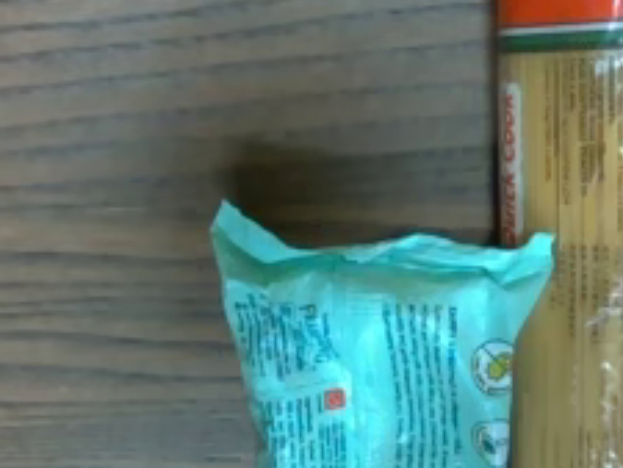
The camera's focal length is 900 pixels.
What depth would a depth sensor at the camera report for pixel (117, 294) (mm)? About 239 mm.
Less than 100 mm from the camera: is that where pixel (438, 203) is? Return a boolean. False
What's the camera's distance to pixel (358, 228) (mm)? About 235 mm.
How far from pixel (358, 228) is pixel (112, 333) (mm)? About 71 mm.
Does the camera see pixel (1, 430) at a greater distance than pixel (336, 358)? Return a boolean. True
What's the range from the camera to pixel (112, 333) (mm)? About 240 mm.
